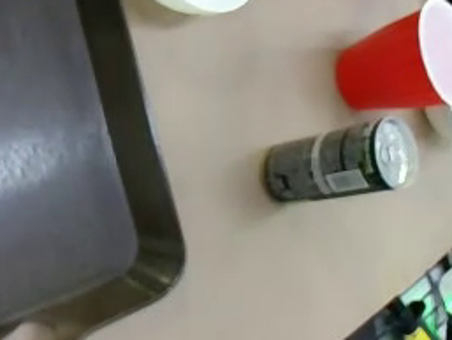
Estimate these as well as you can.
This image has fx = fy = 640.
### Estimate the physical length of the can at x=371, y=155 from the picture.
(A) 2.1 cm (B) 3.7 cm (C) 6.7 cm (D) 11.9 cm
(D) 11.9 cm

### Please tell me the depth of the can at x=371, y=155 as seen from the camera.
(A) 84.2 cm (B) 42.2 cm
(B) 42.2 cm

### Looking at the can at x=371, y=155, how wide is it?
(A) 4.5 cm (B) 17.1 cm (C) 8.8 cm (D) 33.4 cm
(A) 4.5 cm

